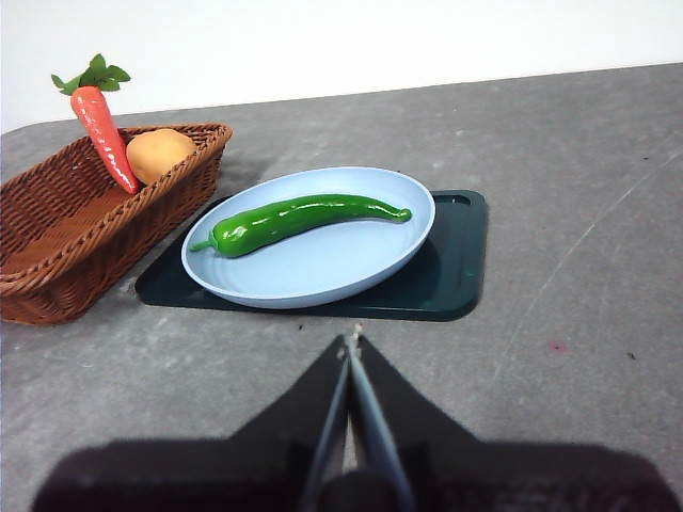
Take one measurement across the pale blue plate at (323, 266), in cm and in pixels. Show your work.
Physical size: about 19.1 cm
Opposite edges: (185, 269), (434, 207)
Apparent size = sqrt((434 - 185)^2 + (269 - 207)^2) = 257 px
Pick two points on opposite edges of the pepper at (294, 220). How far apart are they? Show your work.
Physical size: about 14.5 cm
Opposite edges: (208, 239), (383, 202)
Apparent size = sqrt((383 - 208)^2 + (239 - 202)^2) = 179 px
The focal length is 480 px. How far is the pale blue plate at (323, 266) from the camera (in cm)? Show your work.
Distance from the camera = focal length * physical size / apparent size = 480 * 19.1 / 257 = 35.7 cm
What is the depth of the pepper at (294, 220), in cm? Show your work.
Distance from the camera = focal length * physical size / apparent size = 480 * 14.5 / 179 = 38.9 cm
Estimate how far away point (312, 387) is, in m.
0.097
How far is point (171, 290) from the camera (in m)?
0.375
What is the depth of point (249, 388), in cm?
28.6
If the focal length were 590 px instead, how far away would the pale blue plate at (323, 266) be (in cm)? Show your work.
Distance from the camera = focal length * physical size / apparent size = 590 * 19.1 / 257 = 43.8 cm
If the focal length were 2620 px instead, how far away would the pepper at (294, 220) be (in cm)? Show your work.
Distance from the camera = focal length * physical size / apparent size = 2620 * 14.5 / 179 = 212.2 cm
